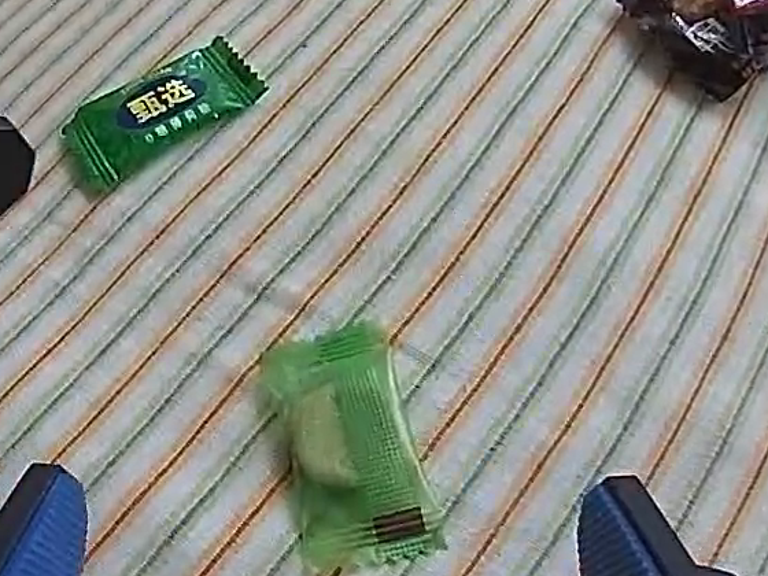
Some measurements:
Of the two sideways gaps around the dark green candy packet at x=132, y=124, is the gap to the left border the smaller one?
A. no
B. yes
B.

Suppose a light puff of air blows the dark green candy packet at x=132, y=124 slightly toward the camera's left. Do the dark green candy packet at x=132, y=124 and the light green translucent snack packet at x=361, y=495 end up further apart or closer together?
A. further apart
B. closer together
A.

